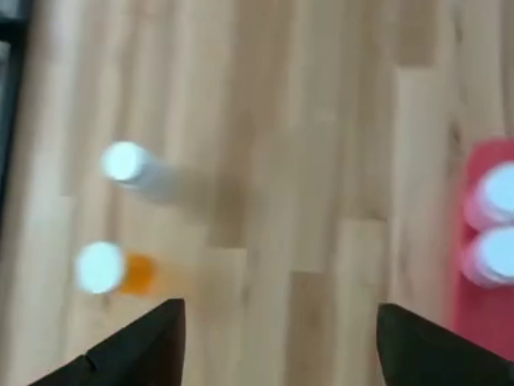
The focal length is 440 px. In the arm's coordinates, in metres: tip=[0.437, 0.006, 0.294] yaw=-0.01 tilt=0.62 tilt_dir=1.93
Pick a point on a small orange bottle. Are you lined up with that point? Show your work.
Small orange bottle: at (122, 273)
Spot straight below the gripper: (345, 343)
Error right in the image: about -0.178 m
Error up in the image: about 0.058 m
Image right, in the arm's axes = (cos(yaw), sin(yaw)) = (cos(-0.01), sin(-0.01)) = (1.000, -0.010)
Image up, in the arm's axes = (-sin(yaw), cos(yaw)) = (0.010, 1.000)
Move = error right * image right + error up * image up = -0.178 * (1.000, -0.010) + 0.058 * (0.010, 1.000) = (-0.177, 0.060) m
Target = tip + move = (0.437, 0.006) + (-0.177, 0.060) = (0.260, 0.066) m
Length of the move = sqrt((-0.177)^2 + 0.060^2) = 0.187 m
Lined up (within 0.02 m)? 0.187 >= 0.02, so no
